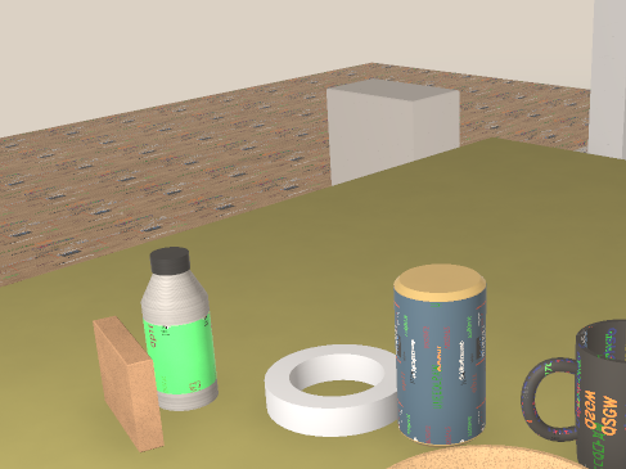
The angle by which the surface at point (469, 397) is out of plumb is 0 degrees.
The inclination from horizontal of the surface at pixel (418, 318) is 90 degrees.
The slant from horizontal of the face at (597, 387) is 89 degrees.
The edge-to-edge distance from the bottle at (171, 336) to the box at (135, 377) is 1.5 cm.
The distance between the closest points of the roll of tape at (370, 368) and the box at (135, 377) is 8.5 cm.
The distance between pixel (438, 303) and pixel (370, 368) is 15.8 cm.
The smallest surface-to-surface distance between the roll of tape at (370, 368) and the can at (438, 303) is 0.4 cm.
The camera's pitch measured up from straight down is 72 degrees.
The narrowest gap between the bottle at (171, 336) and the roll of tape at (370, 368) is 4.3 cm.
